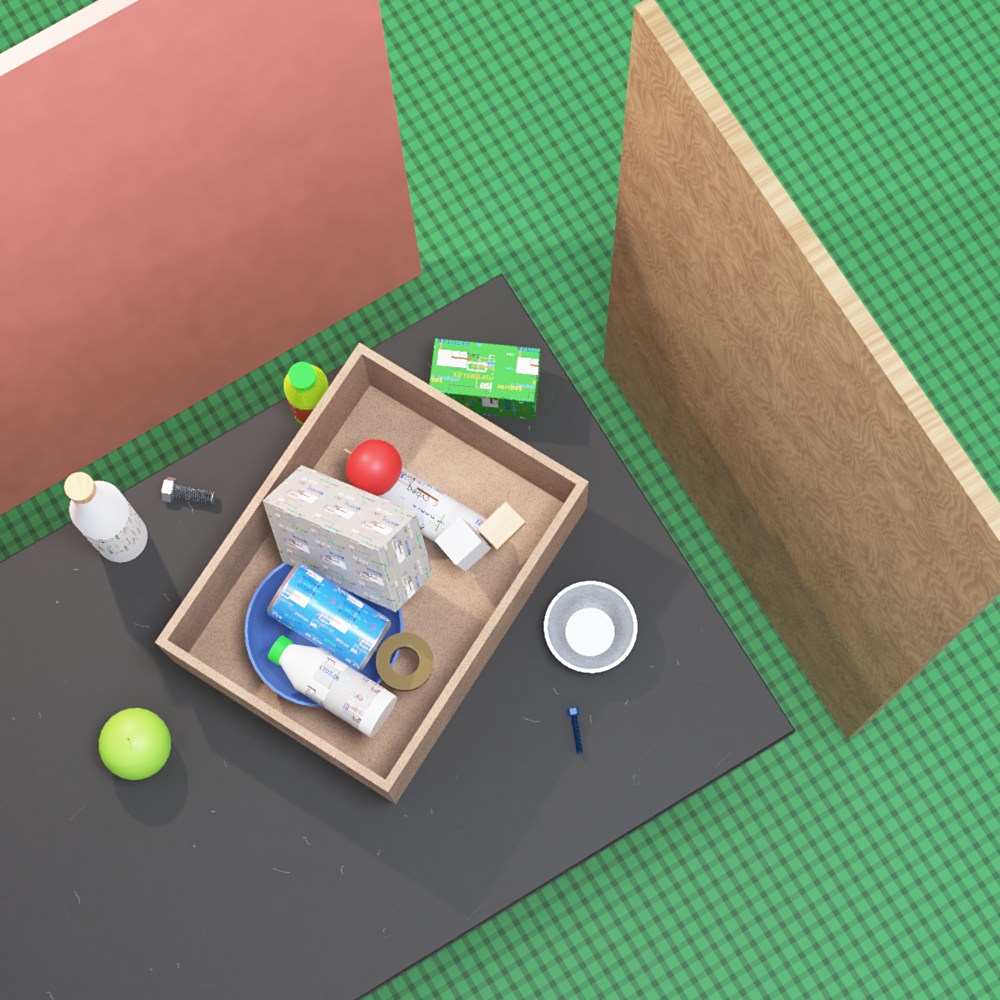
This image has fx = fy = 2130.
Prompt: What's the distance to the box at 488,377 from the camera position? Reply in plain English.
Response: The distance from the camera to the box at 488,377 is 2.41 meters.

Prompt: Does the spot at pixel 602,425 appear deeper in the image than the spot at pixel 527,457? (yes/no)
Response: Yes

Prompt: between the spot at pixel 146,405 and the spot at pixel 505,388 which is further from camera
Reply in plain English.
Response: Between the spot at pixel 146,405 and the spot at pixel 505,388, the one lying at greater depth is the spot at pixel 146,405.

